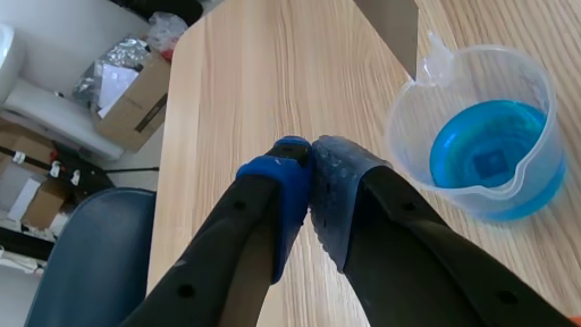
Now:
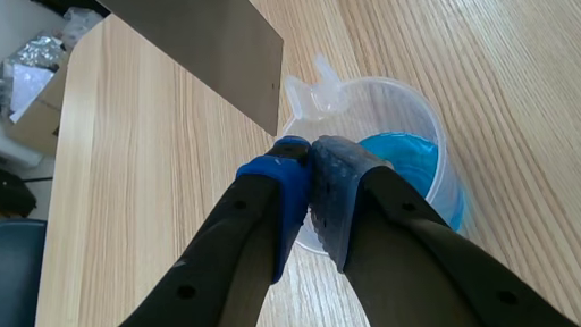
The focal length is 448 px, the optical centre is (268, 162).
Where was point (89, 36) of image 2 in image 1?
[191, 32]
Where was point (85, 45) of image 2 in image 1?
[188, 40]
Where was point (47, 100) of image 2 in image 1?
[131, 97]
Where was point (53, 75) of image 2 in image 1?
[138, 74]
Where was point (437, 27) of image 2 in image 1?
[538, 9]
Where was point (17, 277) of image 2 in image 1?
[130, 239]
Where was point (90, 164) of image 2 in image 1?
[195, 141]
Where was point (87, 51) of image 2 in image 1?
[191, 45]
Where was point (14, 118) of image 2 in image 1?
[101, 114]
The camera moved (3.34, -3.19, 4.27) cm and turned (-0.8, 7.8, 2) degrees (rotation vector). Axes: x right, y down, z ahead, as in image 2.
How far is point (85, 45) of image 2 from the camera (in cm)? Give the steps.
Same point in image 1: (188, 40)
Lens distortion: small
Corrected for the turn = (188, 40) rotated by (0.8, -7.8, -2) degrees = (118, 33)
Shift in x = 118 - 85 = 33 px
Pixels from centre = 118 - 268 = -150 px
Depth = (focal length × move right - pixels from centre × move ahead) / shift = (448 × 3.34 - (-150) × 4.27) / 33 = (1496.32 - (-640.5)) / 33 = 2136.82 / 33 = 64.8 cm
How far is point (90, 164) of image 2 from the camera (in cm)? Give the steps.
Same point in image 1: (195, 141)
Lens distortion: small
Corrected for the turn = (195, 141) rotated by (0.8, -7.8, -2) degrees = (130, 138)
Shift in x = 130 - 90 = 40 px
Pixels from centre = 130 - 268 = -138 px
Depth = (focal length × move right - pixels from centre × move ahead) / shift = (448 × 3.34 - (-138) × 4.27) / 40 = (1496.32 - (-589.26)) / 40 = 2085.58 / 40 = 52.1 cm
